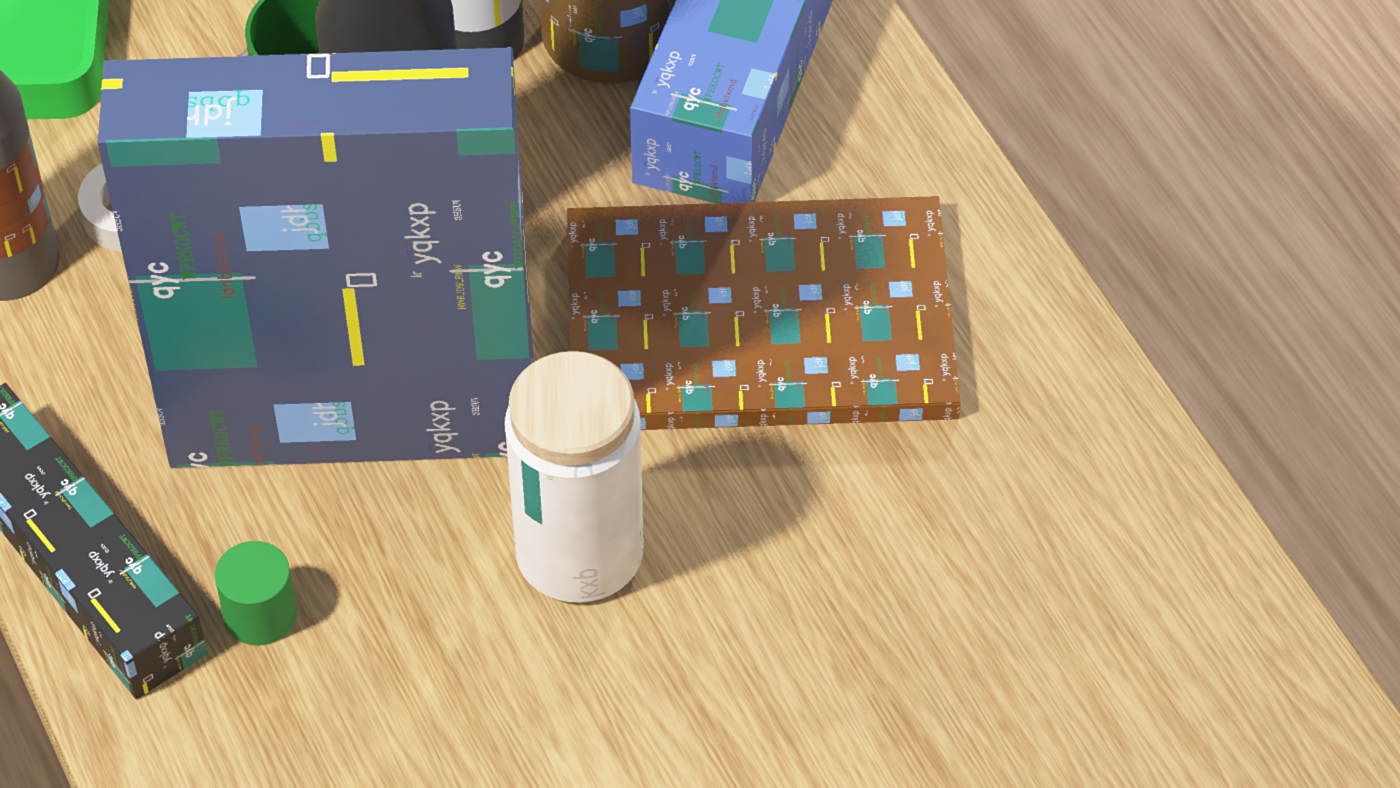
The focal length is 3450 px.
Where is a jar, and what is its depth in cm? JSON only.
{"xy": [575, 476], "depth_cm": 179.4}
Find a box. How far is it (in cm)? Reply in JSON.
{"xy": [323, 251], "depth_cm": 179.6}
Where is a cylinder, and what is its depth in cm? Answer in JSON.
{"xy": [256, 592], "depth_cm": 185.2}
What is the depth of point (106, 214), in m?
2.034
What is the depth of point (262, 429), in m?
1.924
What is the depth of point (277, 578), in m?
1.857
